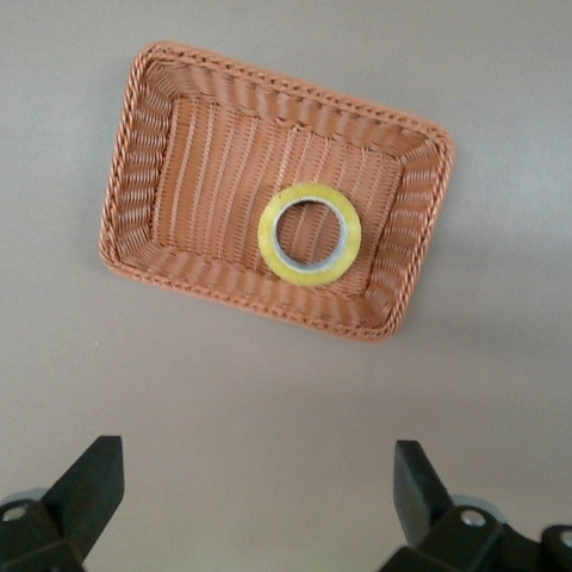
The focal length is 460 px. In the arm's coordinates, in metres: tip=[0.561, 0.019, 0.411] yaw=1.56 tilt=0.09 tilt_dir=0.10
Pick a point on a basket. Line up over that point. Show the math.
Basket: at (130, 179)
Spot straight below the gripper: (276, 283)
Gap right in the image ≈ -0.155 m
Gap up in the image ≈ 0.123 m
Image right, in the arm's axes = (cos(yaw), sin(yaw)) = (cos(1.56), sin(1.56)) = (0.011, 1.000)
Image up, in the arm's axes = (-sin(yaw), cos(yaw)) = (-1.000, 0.011)
Move = gap right × image right + gap up × image up = -0.155 × (0.011, 1.000) + 0.123 × (-1.000, 0.011) = (-0.125, -0.154) m
Target = tip + move = (0.561, 0.019) + (-0.125, -0.154) = (0.436, -0.135) m
Length of the move = √((-0.125)² + (-0.154)²) = 0.198 m
Already lined up (within 0.02 m)? 0.198 ≥ 0.02, so no
